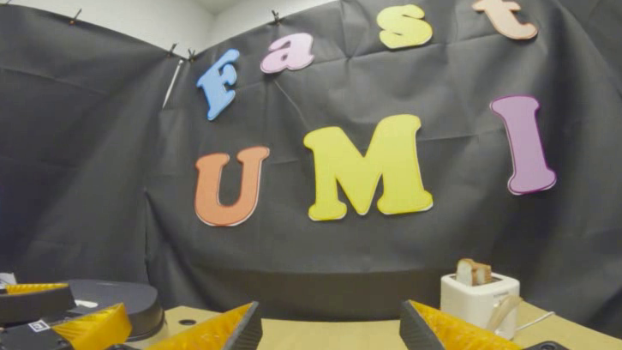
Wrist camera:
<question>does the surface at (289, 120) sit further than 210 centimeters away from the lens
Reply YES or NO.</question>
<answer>NO</answer>
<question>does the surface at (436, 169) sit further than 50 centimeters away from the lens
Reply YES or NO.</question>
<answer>YES</answer>
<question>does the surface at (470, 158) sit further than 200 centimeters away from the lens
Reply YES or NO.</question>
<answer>NO</answer>
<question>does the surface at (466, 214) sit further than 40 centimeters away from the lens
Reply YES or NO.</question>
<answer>YES</answer>
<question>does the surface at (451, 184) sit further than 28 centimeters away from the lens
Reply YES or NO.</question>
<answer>YES</answer>
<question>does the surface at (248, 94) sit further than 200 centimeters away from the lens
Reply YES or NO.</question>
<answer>NO</answer>
